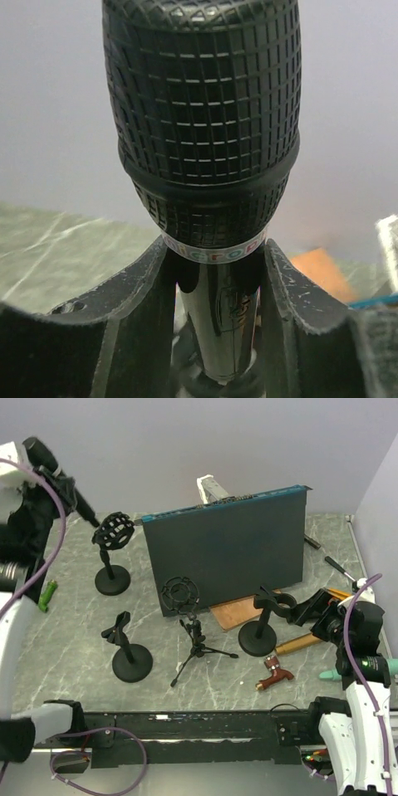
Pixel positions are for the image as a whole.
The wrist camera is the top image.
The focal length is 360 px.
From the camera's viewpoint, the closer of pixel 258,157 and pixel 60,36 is pixel 258,157.
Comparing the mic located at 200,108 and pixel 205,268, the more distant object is pixel 205,268.
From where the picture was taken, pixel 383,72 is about 18 inches away.
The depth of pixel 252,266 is 5 inches.
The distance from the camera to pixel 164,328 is 4 inches.
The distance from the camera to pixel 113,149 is 23 inches.
